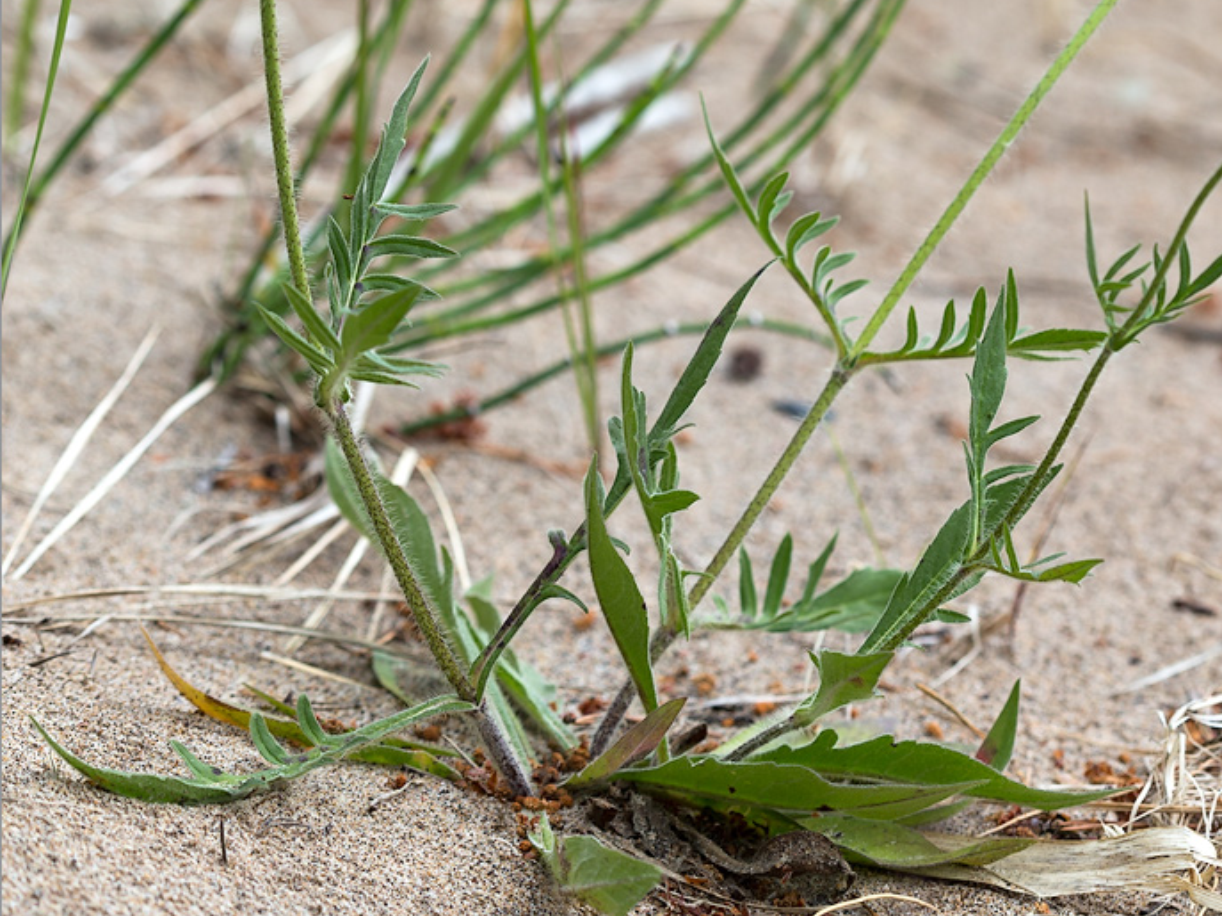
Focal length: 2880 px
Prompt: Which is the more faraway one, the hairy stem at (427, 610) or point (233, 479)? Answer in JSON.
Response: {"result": "point (233, 479)"}

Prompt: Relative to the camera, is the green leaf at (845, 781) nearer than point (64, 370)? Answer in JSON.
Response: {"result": true}

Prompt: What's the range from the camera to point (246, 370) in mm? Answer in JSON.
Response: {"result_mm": 622}

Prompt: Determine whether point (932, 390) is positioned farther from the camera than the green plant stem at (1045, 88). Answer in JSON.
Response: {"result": true}

